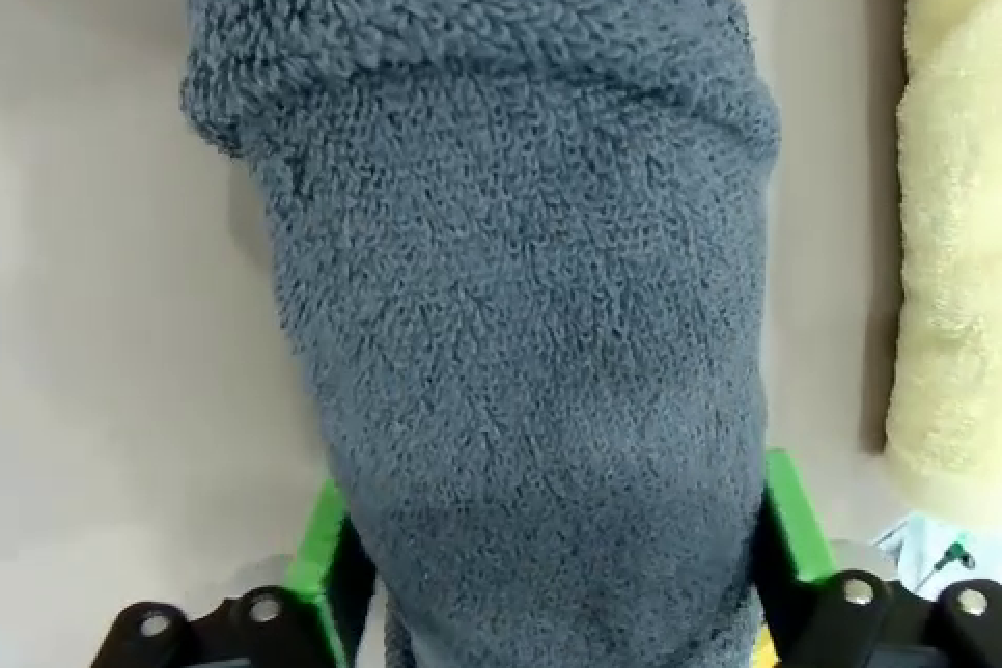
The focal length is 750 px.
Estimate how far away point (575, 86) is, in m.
0.08
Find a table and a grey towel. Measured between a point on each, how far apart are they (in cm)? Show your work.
Table: pixel (32, 287), depth ≈ 11.6 cm
Grey towel: pixel (511, 225), depth ≈ 8.3 cm
Difference in the image plane ≈ 9.2 cm
Depth difference = 11.6 - 8.3 = 3.3 cm
Distance = √(difference in the image plane² + depth difference²) = √(9.2² + 3.3²) = 9.8 cm
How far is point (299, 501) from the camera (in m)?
0.15
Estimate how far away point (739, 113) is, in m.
0.09
